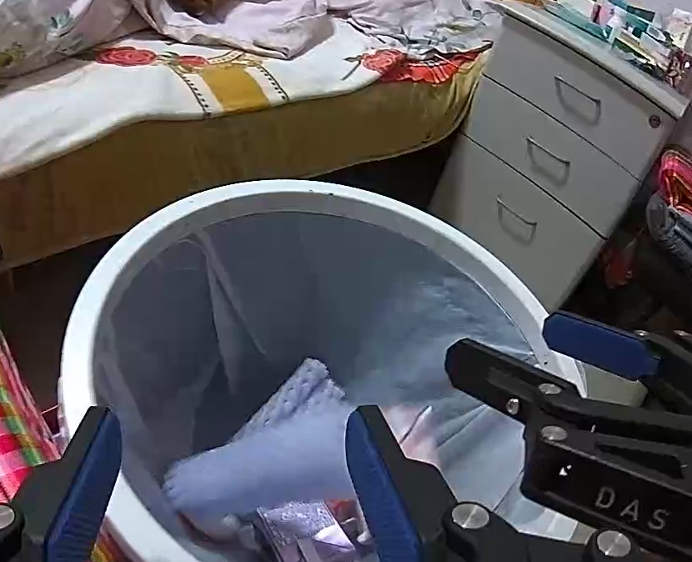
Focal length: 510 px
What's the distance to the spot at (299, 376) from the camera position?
12.0 inches
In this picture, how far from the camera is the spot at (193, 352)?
11.7 inches
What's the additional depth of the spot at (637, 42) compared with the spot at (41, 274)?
9.6 inches
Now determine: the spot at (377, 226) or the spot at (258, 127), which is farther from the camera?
The spot at (258, 127)
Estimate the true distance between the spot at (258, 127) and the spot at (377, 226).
16.6 inches
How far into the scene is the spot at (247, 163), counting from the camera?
26.7 inches
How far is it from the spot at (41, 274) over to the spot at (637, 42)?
44.8 inches
